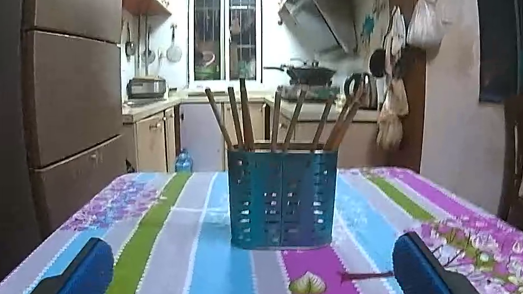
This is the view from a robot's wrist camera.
In the real world, how wide is the blue perforated utensil holder at x=280, y=194 in cm? Leave out the unit.
14.5
I'd like to know the distance between the brown chopstick at x=244, y=143 and the blue perforated utensil holder at x=280, y=194. Answer in cm. Leave out the unit.
8.3
depth of the blue perforated utensil holder at x=280, y=194
Answer in cm. Leave out the unit.
45.0
